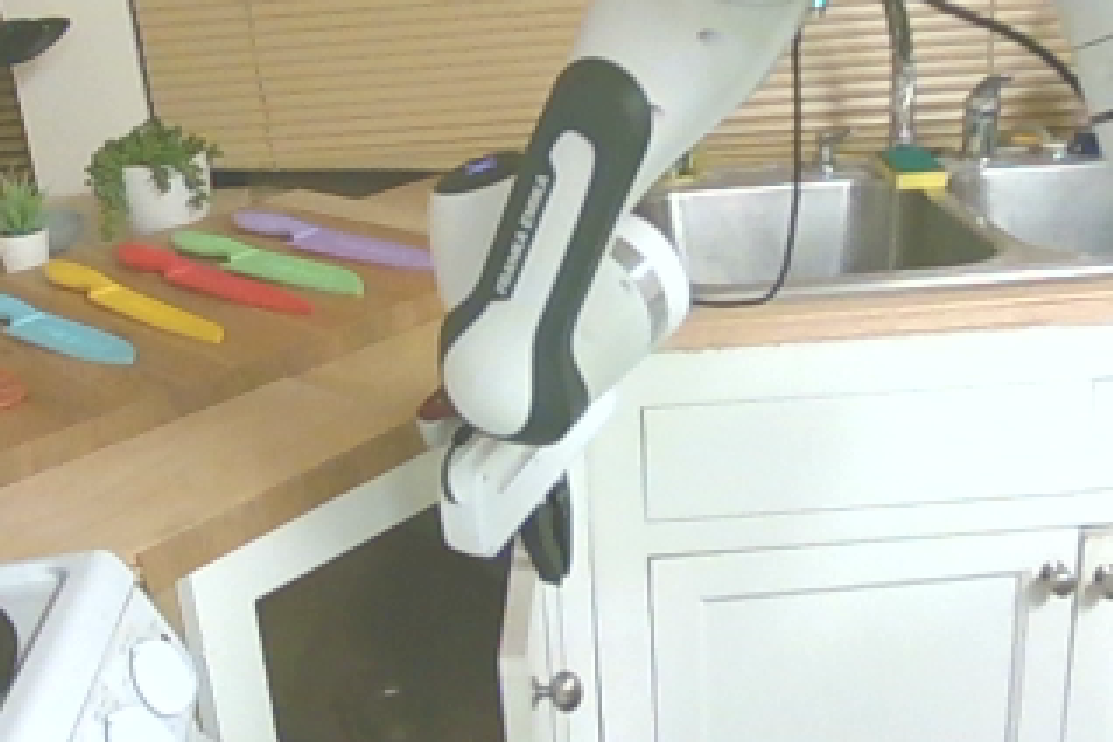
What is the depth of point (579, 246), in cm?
74.8
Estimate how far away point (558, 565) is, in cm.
107.0
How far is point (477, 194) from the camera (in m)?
0.883
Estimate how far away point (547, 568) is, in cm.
108.2
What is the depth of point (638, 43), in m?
0.704
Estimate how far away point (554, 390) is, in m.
0.801
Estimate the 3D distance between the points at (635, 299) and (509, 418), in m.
0.111
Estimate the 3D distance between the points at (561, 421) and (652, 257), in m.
0.130
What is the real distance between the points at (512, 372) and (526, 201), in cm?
10.5
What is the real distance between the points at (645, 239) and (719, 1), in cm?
21.9
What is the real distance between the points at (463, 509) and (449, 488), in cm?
2.0
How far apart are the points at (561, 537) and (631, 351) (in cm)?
25.7
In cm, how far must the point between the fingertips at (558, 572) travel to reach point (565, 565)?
1.8
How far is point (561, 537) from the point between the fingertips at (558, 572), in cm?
4.1
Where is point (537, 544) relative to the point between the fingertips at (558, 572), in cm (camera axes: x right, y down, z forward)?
-1.7, -2.6, -2.8
